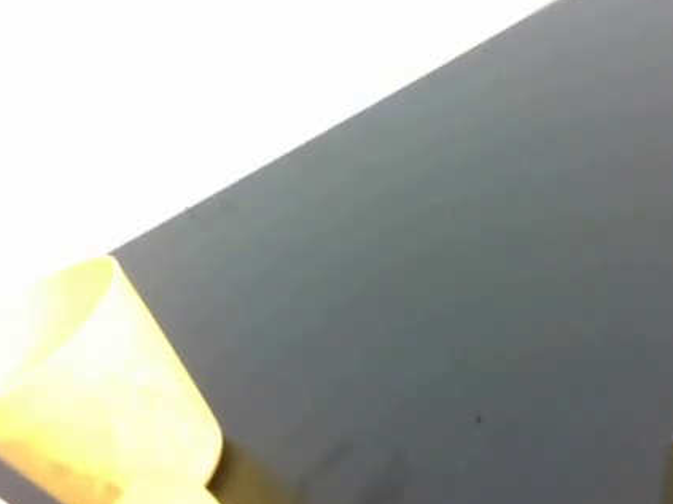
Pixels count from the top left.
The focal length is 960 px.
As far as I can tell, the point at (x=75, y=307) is 0.358 m from the camera.
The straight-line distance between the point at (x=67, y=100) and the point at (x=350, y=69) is 0.153 m.
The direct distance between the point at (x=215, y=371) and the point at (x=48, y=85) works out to 0.211 m.
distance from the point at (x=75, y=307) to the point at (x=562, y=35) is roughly 0.262 m
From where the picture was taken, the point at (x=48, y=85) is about 0.509 m away.
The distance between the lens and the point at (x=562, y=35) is 0.461 m.
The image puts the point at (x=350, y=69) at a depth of 0.526 m.
